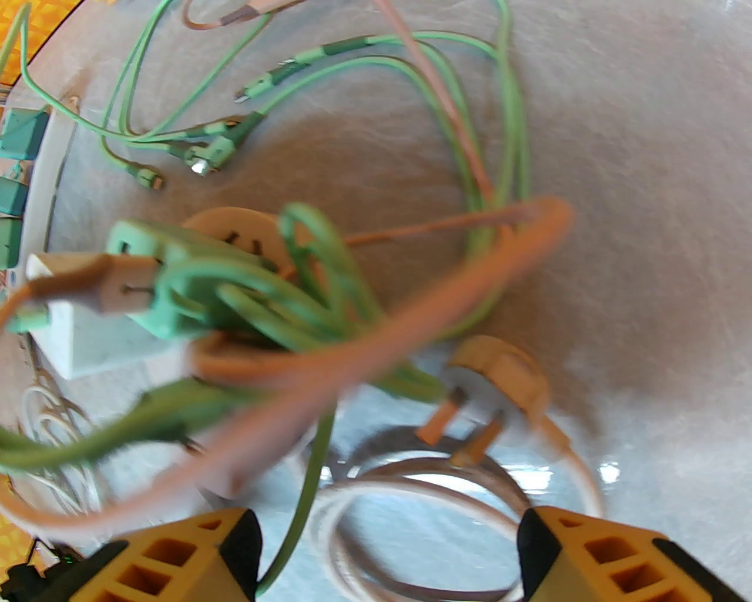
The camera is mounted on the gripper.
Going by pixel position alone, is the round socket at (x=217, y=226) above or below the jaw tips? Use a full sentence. In the camera image, the round socket at (x=217, y=226) is above the jaw tips.
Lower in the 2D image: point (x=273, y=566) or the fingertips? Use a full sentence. Point (x=273, y=566) is lower in the 2D image.
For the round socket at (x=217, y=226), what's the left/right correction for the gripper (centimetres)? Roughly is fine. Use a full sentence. To be in line with the round socket at (x=217, y=226), the fingertips should slide 6 centimetres left.
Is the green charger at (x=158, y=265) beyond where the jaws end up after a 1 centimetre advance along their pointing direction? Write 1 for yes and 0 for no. 1
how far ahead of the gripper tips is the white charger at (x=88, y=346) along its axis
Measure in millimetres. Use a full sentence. Measured along the approach axis, the fingertips are short of the white charger at (x=88, y=346) by 27 millimetres.
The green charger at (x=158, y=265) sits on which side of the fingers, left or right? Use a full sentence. The green charger at (x=158, y=265) is positioned to the gripper's left.
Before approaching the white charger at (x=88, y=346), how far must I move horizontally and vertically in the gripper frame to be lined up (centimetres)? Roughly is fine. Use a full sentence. To center the white charger at (x=88, y=346) on the tool axis, the gripper moves 9 centimetres left and 3 centimetres up.
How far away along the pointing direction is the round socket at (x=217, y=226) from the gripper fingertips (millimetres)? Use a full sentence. The fingertips would come level with the round socket at (x=217, y=226) after a forward move of 80 millimetres.
